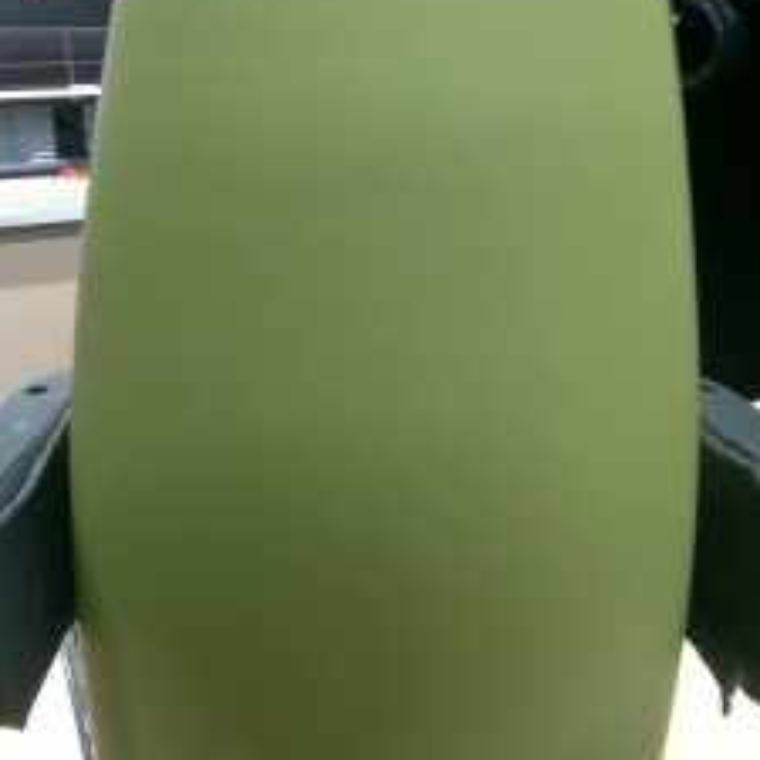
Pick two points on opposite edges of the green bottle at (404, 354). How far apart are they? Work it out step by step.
Physical size: about 5.7 cm
Endpoints: (76, 354), (694, 354)
Size in pixels = 694 - 76 = 618 px
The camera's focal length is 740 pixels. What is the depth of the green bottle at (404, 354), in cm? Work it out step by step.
Depth = focal length * physical size / size in pixels = 740 * 5.7 / 618 = 6.8 cm
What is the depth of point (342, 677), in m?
0.066
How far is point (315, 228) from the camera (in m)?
0.061
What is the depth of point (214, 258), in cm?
6.3
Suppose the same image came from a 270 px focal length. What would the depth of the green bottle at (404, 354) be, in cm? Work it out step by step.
Depth = focal length * physical size / size in pixels = 270 * 5.7 / 618 = 2.5 cm
